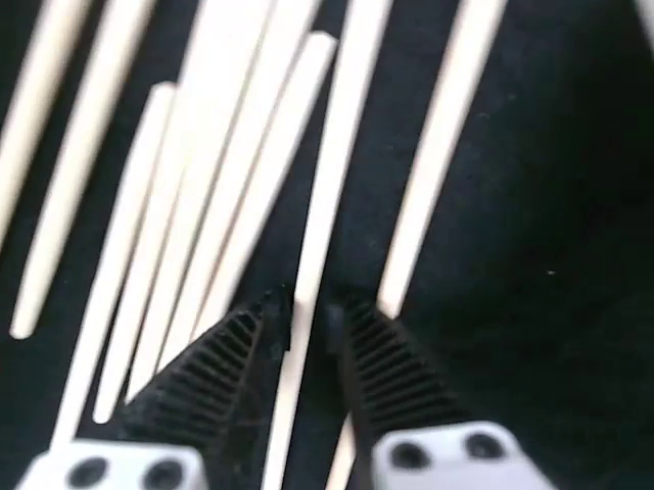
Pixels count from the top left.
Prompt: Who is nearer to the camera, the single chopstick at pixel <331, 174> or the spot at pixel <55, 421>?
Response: The single chopstick at pixel <331, 174>, it seems.

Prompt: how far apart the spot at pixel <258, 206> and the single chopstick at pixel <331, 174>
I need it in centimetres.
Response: roughly 2 centimetres

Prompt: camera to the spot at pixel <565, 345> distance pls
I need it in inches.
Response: 5 inches from the camera.

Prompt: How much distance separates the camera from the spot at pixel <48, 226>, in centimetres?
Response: 11 centimetres from the camera.

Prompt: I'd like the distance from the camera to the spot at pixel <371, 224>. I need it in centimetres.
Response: Roughly 11 centimetres.

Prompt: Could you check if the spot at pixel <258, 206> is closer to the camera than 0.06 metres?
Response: No.

